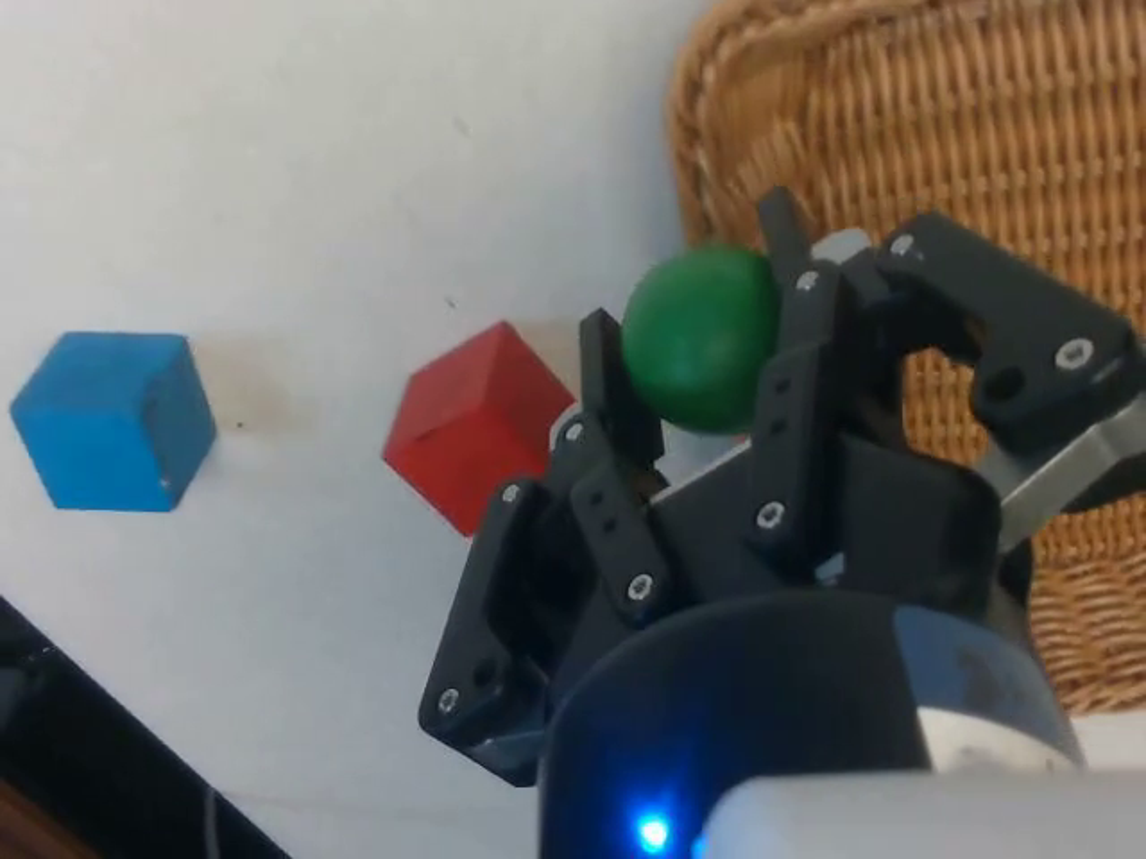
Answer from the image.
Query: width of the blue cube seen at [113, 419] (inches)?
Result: 2.9 inches.
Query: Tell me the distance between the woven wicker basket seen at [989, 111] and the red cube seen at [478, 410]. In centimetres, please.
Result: 18.3 centimetres.
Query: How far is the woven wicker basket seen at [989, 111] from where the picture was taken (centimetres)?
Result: 32.1 centimetres.
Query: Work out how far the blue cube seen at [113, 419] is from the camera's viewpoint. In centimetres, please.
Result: 39.0 centimetres.
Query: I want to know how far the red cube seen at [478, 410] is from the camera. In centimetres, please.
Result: 37.0 centimetres.
